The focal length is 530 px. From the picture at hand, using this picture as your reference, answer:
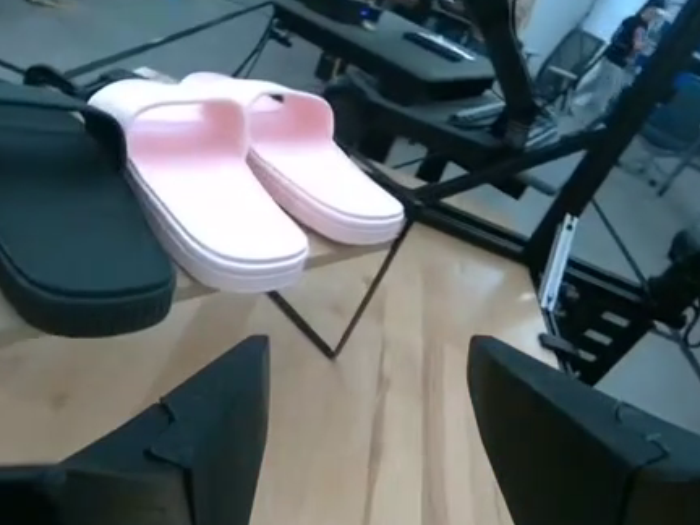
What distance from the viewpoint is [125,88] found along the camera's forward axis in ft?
1.142

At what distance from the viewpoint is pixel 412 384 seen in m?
0.532

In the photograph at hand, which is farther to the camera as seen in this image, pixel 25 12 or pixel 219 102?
pixel 25 12

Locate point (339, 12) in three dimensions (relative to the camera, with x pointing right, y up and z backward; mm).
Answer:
(-26, 575, -1211)

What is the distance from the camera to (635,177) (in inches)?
216.62

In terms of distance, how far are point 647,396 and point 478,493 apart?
256.2cm

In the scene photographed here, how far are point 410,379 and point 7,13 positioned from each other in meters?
3.659

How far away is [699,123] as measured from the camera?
498.5 centimetres

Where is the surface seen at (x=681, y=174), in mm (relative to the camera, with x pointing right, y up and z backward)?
(3213, 857, -5210)

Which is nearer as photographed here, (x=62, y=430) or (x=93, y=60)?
(x=62, y=430)

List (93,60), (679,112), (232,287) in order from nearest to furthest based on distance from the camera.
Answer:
(232,287), (93,60), (679,112)

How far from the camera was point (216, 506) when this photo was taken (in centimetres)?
6.9

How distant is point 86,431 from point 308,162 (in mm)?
259

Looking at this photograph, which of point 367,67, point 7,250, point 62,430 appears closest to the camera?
point 7,250

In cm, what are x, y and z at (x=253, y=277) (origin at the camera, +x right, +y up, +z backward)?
(-5.4, -0.9, -29.3)

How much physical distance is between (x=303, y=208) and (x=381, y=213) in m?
0.059

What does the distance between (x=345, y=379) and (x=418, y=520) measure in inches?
5.61

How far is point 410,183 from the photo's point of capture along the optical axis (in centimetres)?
94.6

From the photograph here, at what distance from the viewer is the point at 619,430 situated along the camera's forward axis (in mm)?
68

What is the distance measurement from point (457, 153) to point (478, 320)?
0.318 metres

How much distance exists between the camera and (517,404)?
3.37 inches

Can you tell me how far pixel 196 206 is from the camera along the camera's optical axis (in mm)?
315

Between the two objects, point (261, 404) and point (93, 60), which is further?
point (93, 60)
